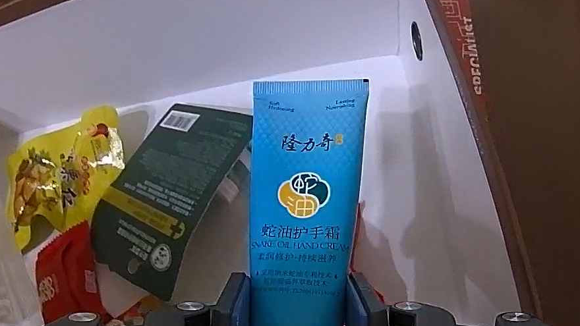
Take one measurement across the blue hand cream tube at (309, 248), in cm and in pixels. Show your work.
Actual size ≈ 2.9 cm
Endpoints: (250, 247), (350, 250)
Apparent size = √((350 − 250)² + (250 − 247)²) = 100 px
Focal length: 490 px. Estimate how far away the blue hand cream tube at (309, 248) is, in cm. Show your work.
Distance = focal length × actual size / apparent size = 490 × 2.9 / 100 = 14.2 cm
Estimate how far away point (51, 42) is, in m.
0.255
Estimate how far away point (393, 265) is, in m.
0.239
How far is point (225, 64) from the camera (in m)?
0.292
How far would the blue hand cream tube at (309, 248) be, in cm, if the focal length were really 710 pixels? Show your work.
Distance = focal length × actual size / apparent size = 710 × 2.9 / 100 = 20.6 cm
